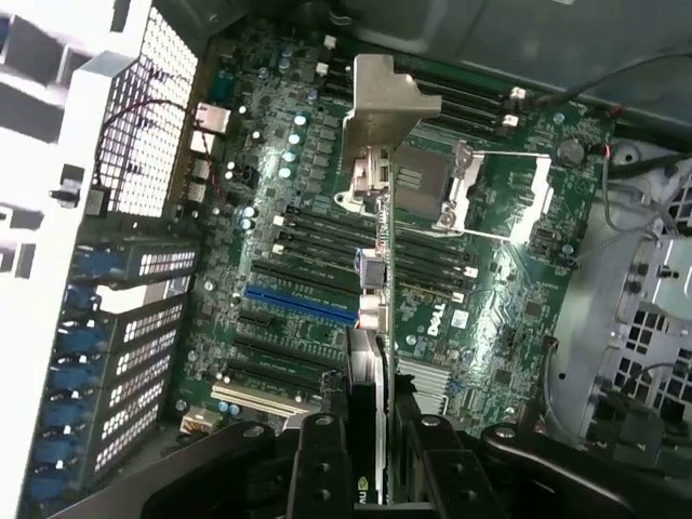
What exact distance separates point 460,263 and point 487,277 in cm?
2.4

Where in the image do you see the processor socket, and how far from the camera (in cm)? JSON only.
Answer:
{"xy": [476, 195], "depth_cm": 32.7}

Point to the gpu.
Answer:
(370,325)

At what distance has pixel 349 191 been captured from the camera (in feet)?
1.069

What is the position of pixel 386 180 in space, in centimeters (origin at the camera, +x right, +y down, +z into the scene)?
(1.4, -2.8, 14.1)

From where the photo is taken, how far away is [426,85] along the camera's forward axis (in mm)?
322

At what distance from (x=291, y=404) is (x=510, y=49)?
29.8 centimetres

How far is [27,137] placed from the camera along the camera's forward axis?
0.345 metres

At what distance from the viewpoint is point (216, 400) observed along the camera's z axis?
340 millimetres

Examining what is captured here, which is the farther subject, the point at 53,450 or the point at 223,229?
the point at 223,229

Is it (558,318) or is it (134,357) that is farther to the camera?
(558,318)

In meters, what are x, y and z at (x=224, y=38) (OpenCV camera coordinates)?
(-0.086, -0.162, 0.301)

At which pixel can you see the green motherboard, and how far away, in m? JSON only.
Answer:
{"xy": [293, 271], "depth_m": 0.327}

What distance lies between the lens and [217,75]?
0.316 metres

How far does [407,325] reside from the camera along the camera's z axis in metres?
0.334

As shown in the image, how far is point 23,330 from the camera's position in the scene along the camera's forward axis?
187 mm

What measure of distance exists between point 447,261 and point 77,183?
24.6 cm

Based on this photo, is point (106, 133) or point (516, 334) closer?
point (106, 133)

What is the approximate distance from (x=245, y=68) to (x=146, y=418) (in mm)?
274

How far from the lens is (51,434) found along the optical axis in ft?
0.734
